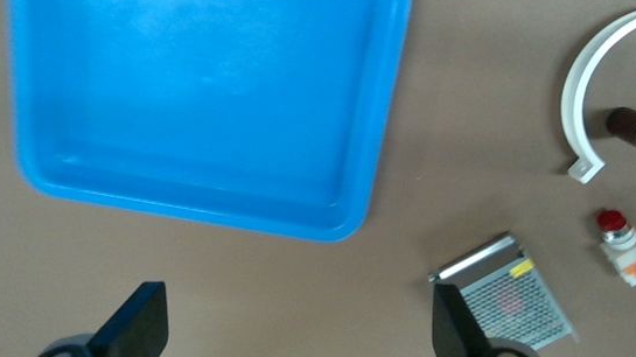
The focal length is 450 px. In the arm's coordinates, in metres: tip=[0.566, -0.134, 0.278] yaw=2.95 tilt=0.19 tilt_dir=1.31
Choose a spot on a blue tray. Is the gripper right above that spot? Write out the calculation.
Blue tray: at (205, 69)
Where the gripper would land: (320, 123)
Offset right in the image: about -0.106 m
Offset up in the image: about 0.054 m
Image right, in the arm's axes = (cos(yaw), sin(yaw)) = (cos(2.95), sin(2.95)) = (-0.982, 0.190)
Image up, in the arm's axes = (-sin(yaw), cos(yaw)) = (-0.190, -0.982)
Move = offset right * image right + offset up * image up = -0.106 * (-0.982, 0.190) + 0.054 * (-0.190, -0.982) = (0.094, -0.073) m
New position = tip + move = (0.566, -0.134) + (0.094, -0.073) = (0.660, -0.207) m
Distance to move = sqrt(0.094^2 + (-0.073)^2) = 0.119 m
Lined up (within 0.02 m)? 0.119 >= 0.02, so no
